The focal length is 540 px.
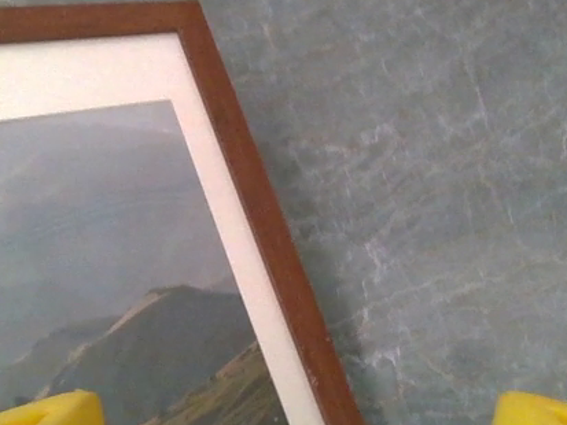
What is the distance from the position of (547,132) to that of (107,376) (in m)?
0.303

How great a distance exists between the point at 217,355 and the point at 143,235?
76 millimetres

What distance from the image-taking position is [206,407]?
0.902 feet

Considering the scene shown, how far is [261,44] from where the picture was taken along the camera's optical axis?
43.6cm

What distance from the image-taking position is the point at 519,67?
36.5 centimetres

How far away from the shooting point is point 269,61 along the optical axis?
1.411 feet

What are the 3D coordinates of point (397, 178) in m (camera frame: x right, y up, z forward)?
(0.079, 0.023, 0.372)

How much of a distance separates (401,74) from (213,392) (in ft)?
0.840

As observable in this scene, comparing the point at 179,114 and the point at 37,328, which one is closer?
the point at 37,328

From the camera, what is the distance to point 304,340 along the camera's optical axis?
1.007ft

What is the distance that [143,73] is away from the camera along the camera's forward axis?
325 mm

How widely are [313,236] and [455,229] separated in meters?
0.096

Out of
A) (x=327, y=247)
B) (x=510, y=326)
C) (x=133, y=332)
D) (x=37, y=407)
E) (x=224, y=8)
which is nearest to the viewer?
(x=37, y=407)

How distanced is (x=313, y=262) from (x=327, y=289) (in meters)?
0.022

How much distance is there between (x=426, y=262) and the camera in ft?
1.152

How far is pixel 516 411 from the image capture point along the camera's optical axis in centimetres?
8.3

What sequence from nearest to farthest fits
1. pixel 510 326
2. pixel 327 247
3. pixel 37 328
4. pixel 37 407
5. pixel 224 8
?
pixel 37 407 → pixel 37 328 → pixel 510 326 → pixel 327 247 → pixel 224 8

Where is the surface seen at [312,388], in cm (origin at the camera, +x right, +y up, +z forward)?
(1.6, -10.0, 30.1)

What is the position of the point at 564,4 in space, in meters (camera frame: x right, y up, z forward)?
(0.196, 0.145, 0.366)

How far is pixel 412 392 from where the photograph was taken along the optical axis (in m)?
0.333

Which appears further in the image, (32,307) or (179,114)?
(179,114)

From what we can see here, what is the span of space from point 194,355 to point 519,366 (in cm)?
19.3

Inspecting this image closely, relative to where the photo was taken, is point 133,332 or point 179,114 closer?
point 133,332
